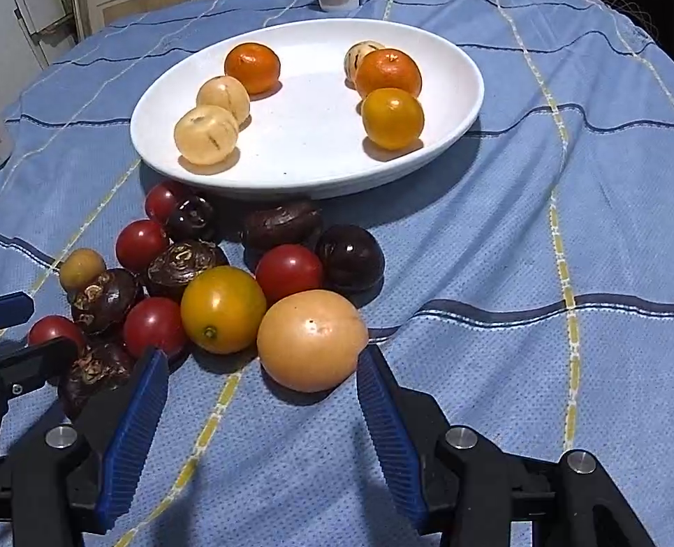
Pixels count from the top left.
I need the depth offset of the white oval plate at (457, 64) relative to the surface at (552, 294), please. Measure in mm.
The white oval plate at (457, 64) is farther from the camera than the surface at (552, 294) by 102 mm.
I need the depth offset of the surface at (407, 46) relative to the surface at (194, 322), please. Measure in mm.
The surface at (407, 46) is farther from the camera than the surface at (194, 322) by 161 mm.
I need the depth offset of the surface at (355, 111) relative to the pale orange fruit at (311, 340), please. Measure in mm.
The surface at (355, 111) is farther from the camera than the pale orange fruit at (311, 340) by 136 mm.
how far is it the pale orange fruit at (311, 340) to the white oval plate at (457, 64)
Measure in mm.
The direct distance between the pale orange fruit at (311, 340) and the white oval plate at (457, 64) works out to 243 mm.
Measure how much further back the surface at (337, 498) is relative to the surface at (525, 474). Measure in mm.
Compared with the surface at (525, 474), the surface at (337, 498) is farther from the lens by 63 mm.
the depth at the surface at (87, 183) (mm)?
Looking through the camera, the surface at (87, 183) is about 290 mm away.
